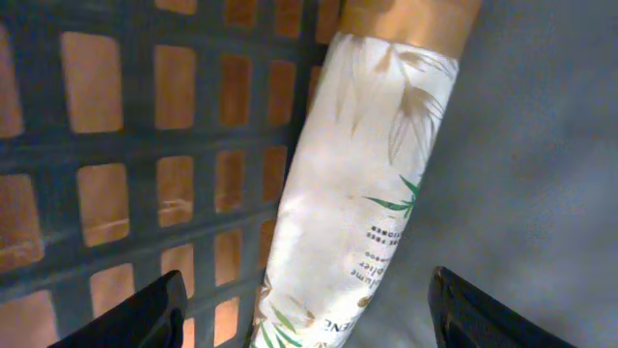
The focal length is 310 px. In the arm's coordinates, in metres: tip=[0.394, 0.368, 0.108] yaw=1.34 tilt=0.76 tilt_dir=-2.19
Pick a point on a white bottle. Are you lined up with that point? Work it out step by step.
White bottle: at (357, 165)
Spot straight below the gripper: (380, 241)
Error right in the image ≈ -0.008 m
Error up in the image ≈ 0.031 m
Image right, in the arm's axes = (cos(yaw), sin(yaw)) = (cos(1.34), sin(1.34)) = (0.229, 0.973)
Image up, in the arm's axes = (-sin(yaw), cos(yaw)) = (-0.973, 0.229)
Move = error right · image right + error up · image up = -0.008 · (0.229, 0.973) + 0.031 · (-0.973, 0.229) = (-0.032, -0.001) m
Target = tip + move = (0.394, 0.368) + (-0.032, -0.001) = (0.362, 0.367) m
Length of the move = √((-0.032)² + (-0.001)²) = 0.032 m
Lined up (within 0.02 m)? 0.032 ≥ 0.02, so no
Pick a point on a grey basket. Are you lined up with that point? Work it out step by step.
Grey basket: at (115, 174)
Spot straight below the gripper: (380, 241)
Error right in the image ≈ -0.055 m
Error up in the image ≈ 0.031 m
Image right, in the arm's axes = (cos(yaw), sin(yaw)) = (cos(1.34), sin(1.34)) = (0.229, 0.973)
Image up, in the arm's axes = (-sin(yaw), cos(yaw)) = (-0.973, 0.229)
Move = error right · image right + error up · image up = -0.055 · (0.229, 0.973) + 0.031 · (-0.973, 0.229) = (-0.043, -0.046) m
Target = tip + move = (0.394, 0.368) + (-0.043, -0.046) = (0.351, 0.322) m
Length of the move = √((-0.043)² + (-0.046)²) = 0.063 m
Lined up (within 0.02 m)? 0.063 ≥ 0.02, so no
